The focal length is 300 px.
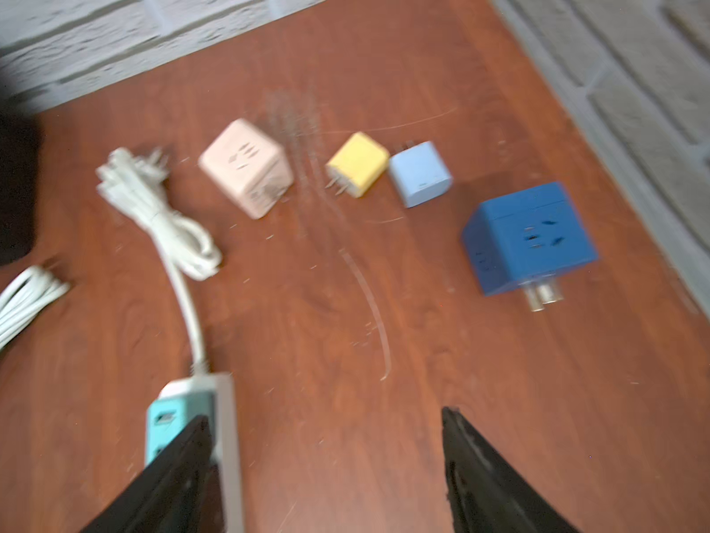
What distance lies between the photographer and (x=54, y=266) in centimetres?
29.4

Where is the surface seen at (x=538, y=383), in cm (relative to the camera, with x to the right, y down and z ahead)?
(14.8, 8.8, 25.7)

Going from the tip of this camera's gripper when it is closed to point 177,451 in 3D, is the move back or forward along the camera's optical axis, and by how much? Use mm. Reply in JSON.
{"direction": "back", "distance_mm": 27}

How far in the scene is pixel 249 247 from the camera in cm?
29.1

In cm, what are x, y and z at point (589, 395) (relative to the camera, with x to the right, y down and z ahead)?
(18.4, 9.5, 25.5)

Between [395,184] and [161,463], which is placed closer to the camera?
[161,463]

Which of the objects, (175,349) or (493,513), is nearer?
(493,513)

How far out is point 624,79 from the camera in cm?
28.9

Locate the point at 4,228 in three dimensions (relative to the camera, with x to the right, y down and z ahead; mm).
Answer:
(-376, -38, 287)

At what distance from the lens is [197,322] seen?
0.268 m

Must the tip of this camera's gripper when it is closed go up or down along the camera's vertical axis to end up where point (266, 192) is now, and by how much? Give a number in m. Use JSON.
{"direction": "up", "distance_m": 0.116}

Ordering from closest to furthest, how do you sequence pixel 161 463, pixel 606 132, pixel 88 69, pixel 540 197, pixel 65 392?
pixel 161 463
pixel 540 197
pixel 65 392
pixel 606 132
pixel 88 69

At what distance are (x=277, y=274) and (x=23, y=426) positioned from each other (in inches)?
10.60

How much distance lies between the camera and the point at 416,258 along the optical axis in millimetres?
284

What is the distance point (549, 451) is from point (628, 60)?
318mm

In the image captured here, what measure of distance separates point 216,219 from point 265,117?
0.421ft

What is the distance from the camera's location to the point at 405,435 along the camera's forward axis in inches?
9.69

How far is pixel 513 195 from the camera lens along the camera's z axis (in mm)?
234

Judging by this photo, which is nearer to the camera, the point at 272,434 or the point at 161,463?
the point at 161,463

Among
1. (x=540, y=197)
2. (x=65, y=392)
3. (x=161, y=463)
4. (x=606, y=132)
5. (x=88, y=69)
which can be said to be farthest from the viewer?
(x=88, y=69)

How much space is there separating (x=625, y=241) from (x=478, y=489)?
1.003 feet

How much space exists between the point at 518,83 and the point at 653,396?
0.977ft

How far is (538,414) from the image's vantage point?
25.1cm

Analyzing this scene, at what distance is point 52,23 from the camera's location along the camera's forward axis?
1.027 ft

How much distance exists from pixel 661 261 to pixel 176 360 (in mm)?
436

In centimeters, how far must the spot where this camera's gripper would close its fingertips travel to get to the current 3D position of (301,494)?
18.5

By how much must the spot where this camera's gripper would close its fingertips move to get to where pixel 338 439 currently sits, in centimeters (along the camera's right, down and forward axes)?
(-0.7, 8.2, 14.9)
